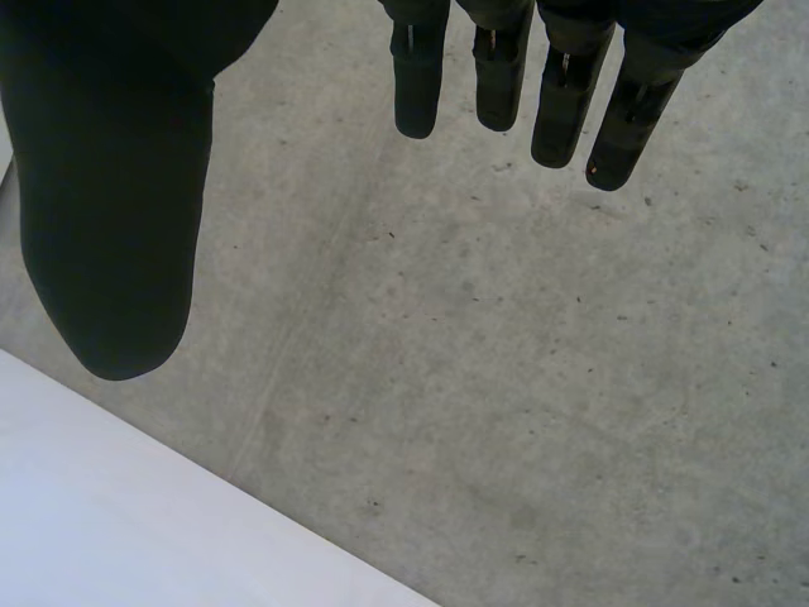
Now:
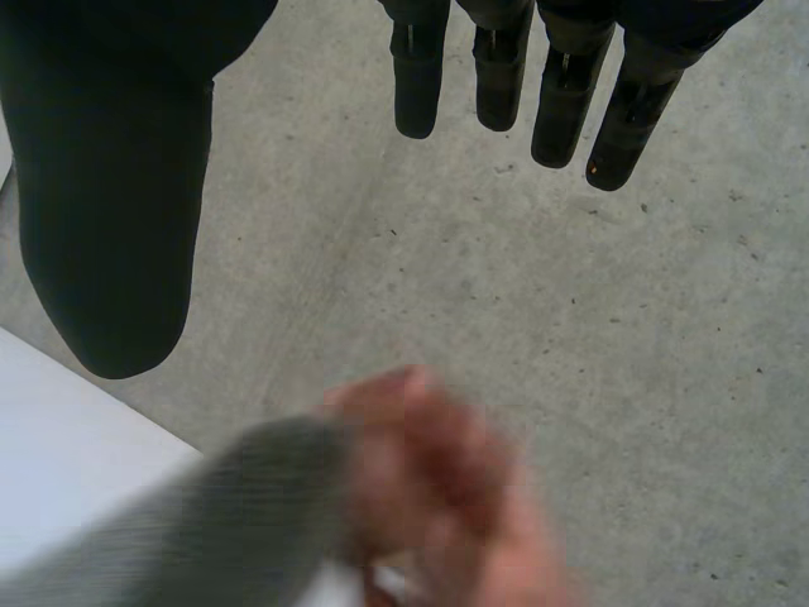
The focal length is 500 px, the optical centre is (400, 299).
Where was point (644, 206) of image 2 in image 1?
[647, 200]
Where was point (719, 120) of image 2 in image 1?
[721, 109]
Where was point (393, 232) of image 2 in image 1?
[391, 234]
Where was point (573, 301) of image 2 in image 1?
[578, 299]
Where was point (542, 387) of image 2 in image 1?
[550, 389]
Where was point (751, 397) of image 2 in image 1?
[766, 392]
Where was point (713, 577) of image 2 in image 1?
[735, 580]
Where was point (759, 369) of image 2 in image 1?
[773, 363]
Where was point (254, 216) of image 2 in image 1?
[249, 224]
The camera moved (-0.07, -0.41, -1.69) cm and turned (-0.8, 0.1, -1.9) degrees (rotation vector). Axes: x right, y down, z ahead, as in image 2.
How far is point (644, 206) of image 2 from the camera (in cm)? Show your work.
Same point in image 1: (647, 200)
Lens distortion: small
Corrected for the turn = (647, 200) rotated by (0.8, -0.1, 1.9) degrees = (650, 201)
Disparity in x = 650 − 644 = 6 px, too small to triangulate
Estimated depth ≈ 65.2 cm
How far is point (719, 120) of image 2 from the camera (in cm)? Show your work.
Same point in image 1: (721, 109)
Lens distortion: small
Corrected for the turn = (721, 109) rotated by (0.8, -0.1, 1.9) degrees = (728, 112)
Disparity in x = 728 − 719 = 9 px, too small to triangulate
Estimated depth ≈ 64.0 cm
